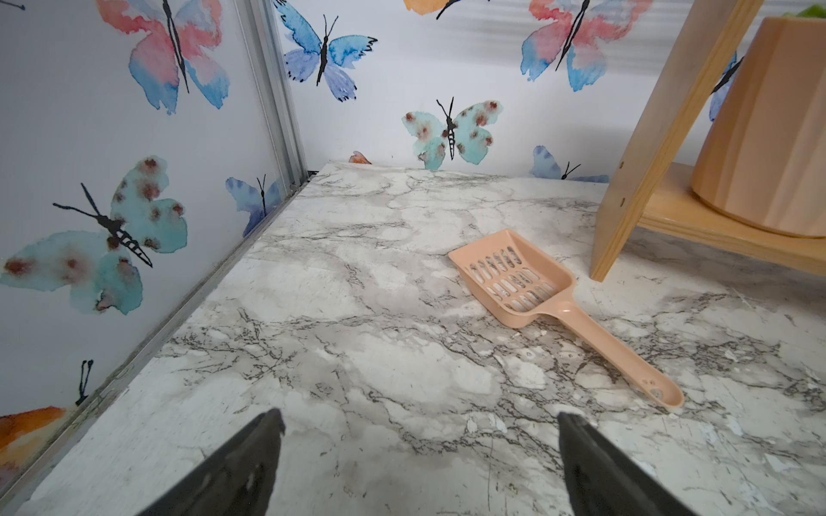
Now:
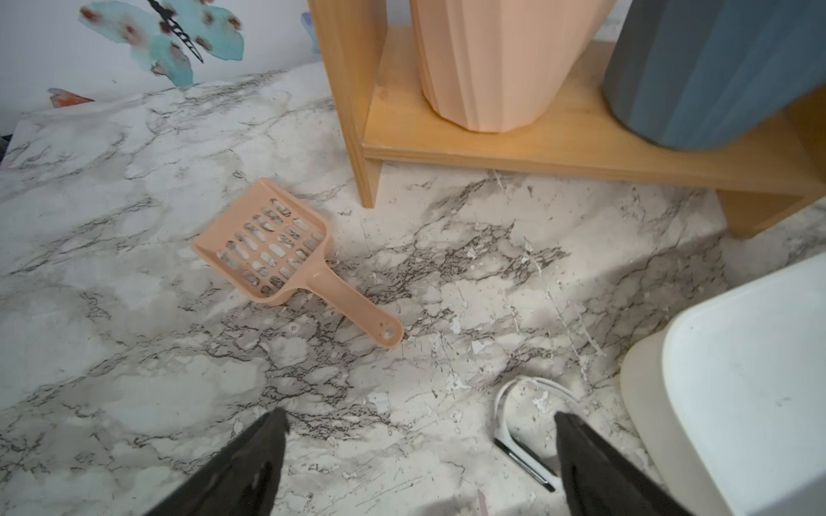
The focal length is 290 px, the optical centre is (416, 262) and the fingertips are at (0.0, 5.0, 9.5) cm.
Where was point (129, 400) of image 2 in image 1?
[369, 355]
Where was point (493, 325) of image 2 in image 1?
[792, 446]
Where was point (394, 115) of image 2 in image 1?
[666, 202]
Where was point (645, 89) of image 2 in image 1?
out of view
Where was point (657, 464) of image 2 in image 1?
out of view
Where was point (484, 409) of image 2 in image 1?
out of view
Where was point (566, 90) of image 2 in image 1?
out of view
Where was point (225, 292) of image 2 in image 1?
[460, 302]
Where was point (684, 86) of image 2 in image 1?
out of view
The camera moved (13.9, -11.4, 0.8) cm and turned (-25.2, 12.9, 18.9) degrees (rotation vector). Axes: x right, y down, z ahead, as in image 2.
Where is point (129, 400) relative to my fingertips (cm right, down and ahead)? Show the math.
Same point in image 1: (369, 355)
Lens distortion: small
With the camera's turn undone = (369, 355) rotated by (25.2, -12.9, -18.9) degrees = (315, 249)
Shift in x = 315 - 129 = 186 px
Pixels from centre = 315 - 416 = -101 px
Depth = (focal length * move right - pixels from centre * move ahead) / shift = (290 * 13.9 - (-101) * 0.8) / 186 = (4031 - (-80.8)) / 186 = 4111.8 / 186 = 22.1 cm
Right of the camera: about -22.0 cm
Down from the camera: about 9.8 cm
Offset = (right, down, depth) - fingertips = (-22.0, 9.8, 22.1) - (0.0, 5.0, 9.5) = (-22.0, 4.8, 12.6) cm
Between the fingers? no
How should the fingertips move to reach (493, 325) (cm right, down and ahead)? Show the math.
Same point in image 1: (792, 446)
Lens distortion: small
With the camera's turn undone = (792, 446) rotated by (25.2, -12.9, -18.9) degrees = (648, 197)
Shift in x = 648 - 493 = 155 px
Pixels from centre = 648 - 416 = 232 px
Depth = (focal length * move right - pixels from centre * move ahead) / shift = (290 * 13.9 - 232 * 0.8) / 155 = (4031 - 185.6) / 155 = 3845.4 / 155 = 24.8 cm
Right of the camera: about 6.5 cm
Down from the camera: about 5.0 cm
Offset = (right, down, depth) - fingertips = (6.5, 5.0, 24.8) - (0.0, 5.0, 9.5) = (6.5, 0.0, 15.3) cm
Between the fingers? no
